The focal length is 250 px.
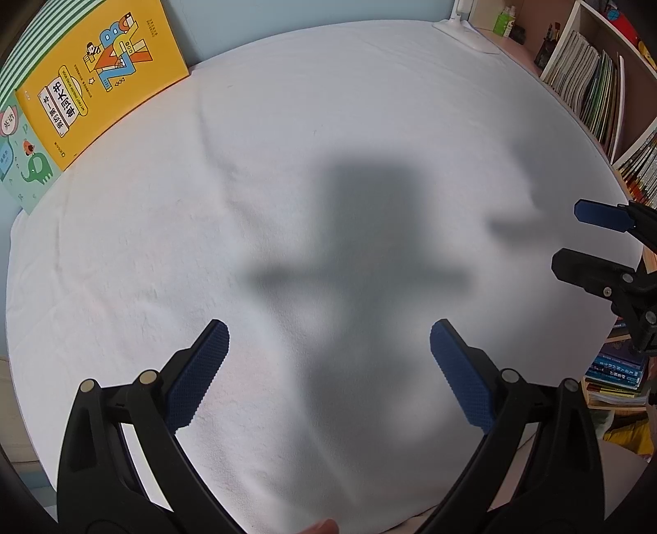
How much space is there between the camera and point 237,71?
28.0cm

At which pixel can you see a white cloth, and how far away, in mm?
(328, 136), 228 mm

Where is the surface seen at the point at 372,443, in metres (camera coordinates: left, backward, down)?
(-0.030, -0.146, 0.136)

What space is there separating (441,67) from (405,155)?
0.223 m

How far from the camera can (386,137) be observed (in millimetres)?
226

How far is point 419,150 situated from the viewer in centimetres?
22.1

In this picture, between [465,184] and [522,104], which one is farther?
[522,104]

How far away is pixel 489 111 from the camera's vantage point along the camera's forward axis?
24.5cm

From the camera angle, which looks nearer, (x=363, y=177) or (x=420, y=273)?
(x=420, y=273)

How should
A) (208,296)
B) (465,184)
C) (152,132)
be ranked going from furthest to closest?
(152,132)
(465,184)
(208,296)

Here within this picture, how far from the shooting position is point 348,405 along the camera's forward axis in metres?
0.156

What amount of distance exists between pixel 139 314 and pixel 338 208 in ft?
0.666

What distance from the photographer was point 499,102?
25.4 centimetres

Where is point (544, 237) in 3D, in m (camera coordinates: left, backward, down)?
(-0.219, -0.190, -0.019)

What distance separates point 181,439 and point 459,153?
0.373 m

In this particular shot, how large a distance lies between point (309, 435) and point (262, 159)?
0.775 ft

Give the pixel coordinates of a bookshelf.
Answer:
[595, 82]

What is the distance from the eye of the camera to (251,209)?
0.671ft

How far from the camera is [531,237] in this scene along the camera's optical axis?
19.1 centimetres
